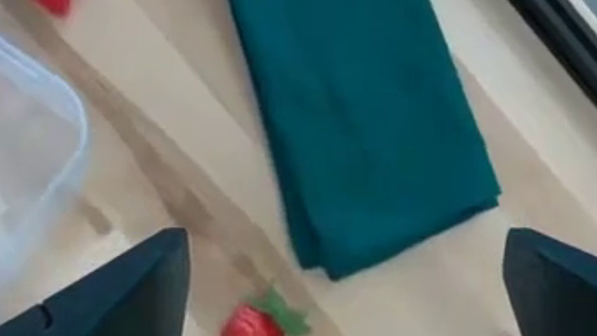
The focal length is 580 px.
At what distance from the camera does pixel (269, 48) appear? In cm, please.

33.0 cm

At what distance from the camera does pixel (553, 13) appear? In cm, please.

35.5 cm

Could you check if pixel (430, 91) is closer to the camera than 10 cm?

no

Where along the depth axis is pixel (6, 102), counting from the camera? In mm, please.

317 mm

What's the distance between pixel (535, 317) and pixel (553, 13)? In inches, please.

12.2 in

